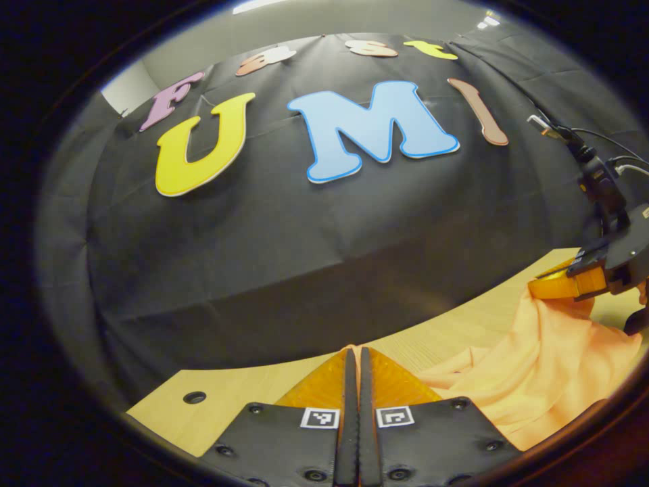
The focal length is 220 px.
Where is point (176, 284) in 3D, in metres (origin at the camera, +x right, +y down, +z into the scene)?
(-0.365, 0.106, 0.425)

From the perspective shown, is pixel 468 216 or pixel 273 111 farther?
pixel 273 111

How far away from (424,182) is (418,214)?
0.275 feet

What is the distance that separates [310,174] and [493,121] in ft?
1.91

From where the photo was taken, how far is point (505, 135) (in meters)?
0.39

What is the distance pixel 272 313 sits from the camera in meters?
0.41

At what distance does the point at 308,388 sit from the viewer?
0.257 feet

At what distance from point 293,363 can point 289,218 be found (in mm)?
330

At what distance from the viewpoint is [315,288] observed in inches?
16.12

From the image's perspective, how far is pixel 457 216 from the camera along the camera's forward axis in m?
0.41

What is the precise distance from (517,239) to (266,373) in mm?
678

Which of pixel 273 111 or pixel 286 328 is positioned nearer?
pixel 286 328

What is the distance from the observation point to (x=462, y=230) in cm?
40.4

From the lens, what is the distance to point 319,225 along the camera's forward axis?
1.414ft

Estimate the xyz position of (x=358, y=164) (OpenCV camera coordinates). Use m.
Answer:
(0.070, -0.196, 0.438)

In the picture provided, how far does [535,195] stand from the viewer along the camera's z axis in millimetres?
381

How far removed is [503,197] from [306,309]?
1.841 ft

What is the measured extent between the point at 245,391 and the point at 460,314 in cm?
42.8

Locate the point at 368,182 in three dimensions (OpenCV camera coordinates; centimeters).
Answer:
(9.1, -14.6, 43.4)

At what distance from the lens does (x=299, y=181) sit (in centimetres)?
45.3
